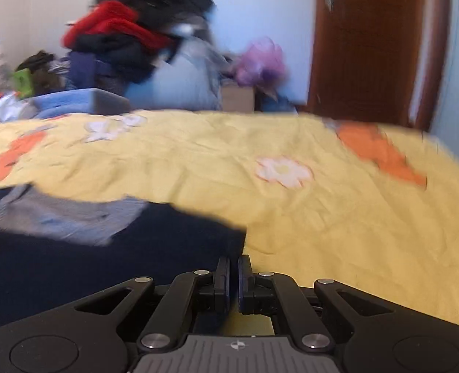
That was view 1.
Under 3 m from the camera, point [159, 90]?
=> Yes
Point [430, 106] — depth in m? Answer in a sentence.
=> Point [430, 106] sits 0.835 m from the camera.
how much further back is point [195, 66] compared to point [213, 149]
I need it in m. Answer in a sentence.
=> Along the optical axis, point [195, 66] lies beyond point [213, 149] by 1.138 m.
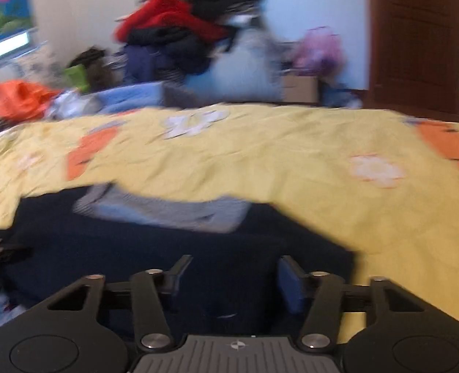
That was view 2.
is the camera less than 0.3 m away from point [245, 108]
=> No
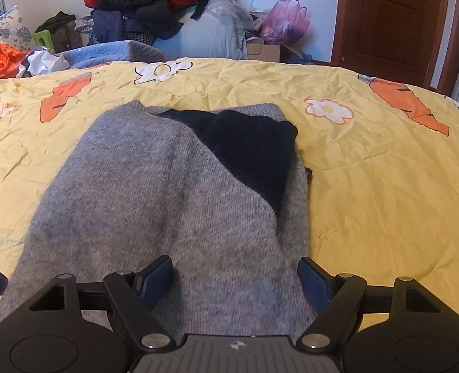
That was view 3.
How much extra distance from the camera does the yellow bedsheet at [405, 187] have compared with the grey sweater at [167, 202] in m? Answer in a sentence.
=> Relative to the grey sweater at [167, 202], the yellow bedsheet at [405, 187] is further back by 0.042 m.
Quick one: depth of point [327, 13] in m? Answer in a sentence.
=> In this image, the depth of point [327, 13] is roughly 1.624 m.
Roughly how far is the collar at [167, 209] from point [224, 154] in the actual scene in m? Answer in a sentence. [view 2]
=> Measured in 3D, the distance from the collar at [167, 209] to point [224, 154] is 0.104 m.
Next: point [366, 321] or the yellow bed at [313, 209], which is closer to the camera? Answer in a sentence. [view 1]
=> Between point [366, 321] and the yellow bed at [313, 209], the one closer to the camera is point [366, 321].
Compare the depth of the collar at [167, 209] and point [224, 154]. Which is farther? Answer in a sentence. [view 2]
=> Measured from the camera, the farther of the collar at [167, 209] and point [224, 154] is point [224, 154].
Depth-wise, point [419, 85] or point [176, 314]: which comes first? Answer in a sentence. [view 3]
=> Between point [419, 85] and point [176, 314], the one more in the foreground is point [176, 314].
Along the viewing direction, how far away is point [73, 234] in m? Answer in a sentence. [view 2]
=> Point [73, 234] lies at roughly 0.236 m from the camera.
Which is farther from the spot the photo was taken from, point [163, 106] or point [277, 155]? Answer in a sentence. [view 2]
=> As for point [163, 106] and point [277, 155], the farther away is point [163, 106].
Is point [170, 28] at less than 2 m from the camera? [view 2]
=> Yes
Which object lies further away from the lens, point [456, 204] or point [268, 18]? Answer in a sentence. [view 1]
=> Of point [456, 204] and point [268, 18], the one with the larger depth is point [268, 18].
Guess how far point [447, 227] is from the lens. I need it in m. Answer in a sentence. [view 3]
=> The estimated depth of point [447, 227] from the camera is 0.179 m.
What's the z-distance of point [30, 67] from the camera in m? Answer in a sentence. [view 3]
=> The camera depth at point [30, 67] is 0.589 m.
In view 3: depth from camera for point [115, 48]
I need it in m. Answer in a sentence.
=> As far as I can tell, point [115, 48] is 0.644 m from the camera.
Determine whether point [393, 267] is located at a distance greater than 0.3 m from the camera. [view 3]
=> No
